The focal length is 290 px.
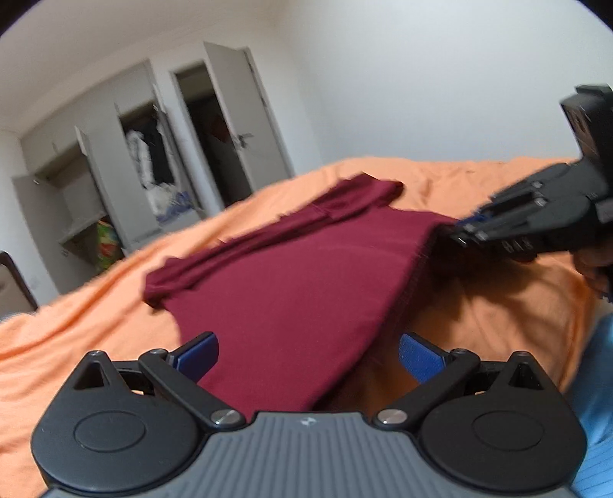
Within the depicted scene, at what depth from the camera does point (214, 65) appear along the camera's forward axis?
2014 mm

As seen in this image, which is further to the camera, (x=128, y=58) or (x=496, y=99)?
(x=128, y=58)

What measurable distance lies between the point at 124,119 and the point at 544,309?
11.403 feet

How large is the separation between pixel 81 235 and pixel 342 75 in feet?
11.55

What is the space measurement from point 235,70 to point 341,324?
2.99 m

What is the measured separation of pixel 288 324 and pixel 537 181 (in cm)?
26.8

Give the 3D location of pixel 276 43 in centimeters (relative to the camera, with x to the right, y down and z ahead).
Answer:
(-35.5, -255.7, 261.4)

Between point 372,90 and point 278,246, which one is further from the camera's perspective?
point 372,90

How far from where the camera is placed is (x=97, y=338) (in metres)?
0.37

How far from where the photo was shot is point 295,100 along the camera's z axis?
2933 millimetres

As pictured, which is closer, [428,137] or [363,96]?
[428,137]

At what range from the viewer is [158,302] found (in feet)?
1.35

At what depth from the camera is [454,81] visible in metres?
1.24

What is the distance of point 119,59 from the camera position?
2015 millimetres

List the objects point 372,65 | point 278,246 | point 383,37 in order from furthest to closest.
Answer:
point 372,65
point 383,37
point 278,246

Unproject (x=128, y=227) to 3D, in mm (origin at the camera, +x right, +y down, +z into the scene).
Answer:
(-1902, -367, 2611)

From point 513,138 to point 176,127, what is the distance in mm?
2961

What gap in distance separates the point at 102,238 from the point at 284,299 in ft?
10.50

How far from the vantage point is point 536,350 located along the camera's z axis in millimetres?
146

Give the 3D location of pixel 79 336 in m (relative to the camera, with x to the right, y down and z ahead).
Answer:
(-0.423, 0.138, 0.393)

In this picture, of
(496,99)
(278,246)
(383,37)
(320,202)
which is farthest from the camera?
(383,37)

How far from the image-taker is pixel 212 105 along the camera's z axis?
4070mm

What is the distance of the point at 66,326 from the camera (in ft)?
1.51
